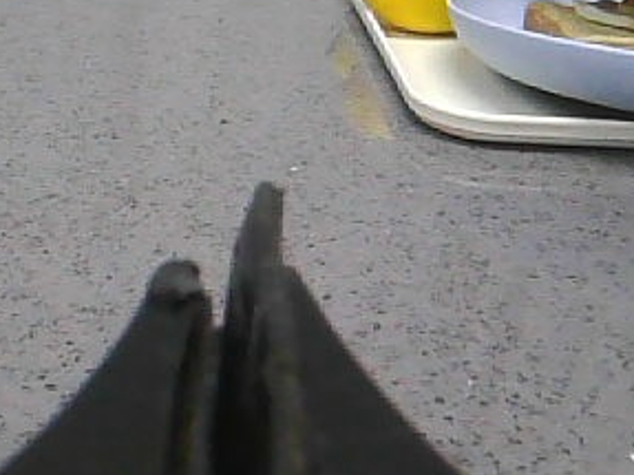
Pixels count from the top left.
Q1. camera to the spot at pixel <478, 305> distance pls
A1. 0.339 meters

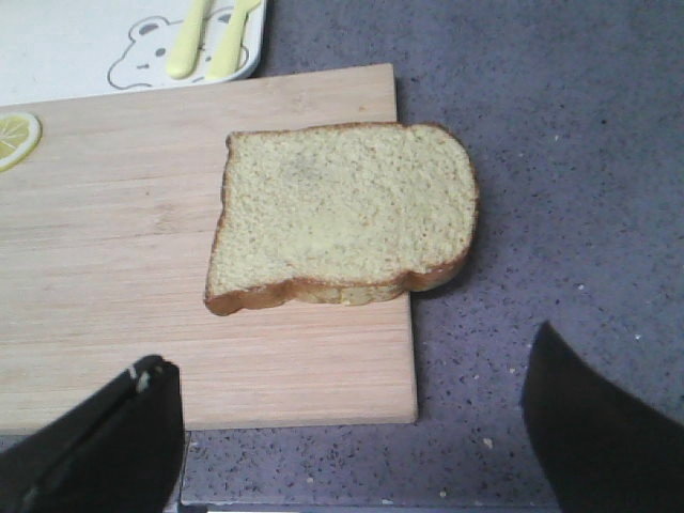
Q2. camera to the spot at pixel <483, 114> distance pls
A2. 0.346 meters

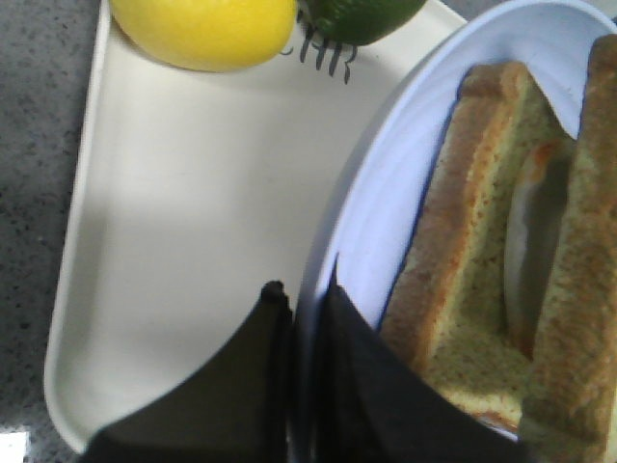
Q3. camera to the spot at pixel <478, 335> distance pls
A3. 0.152 meters

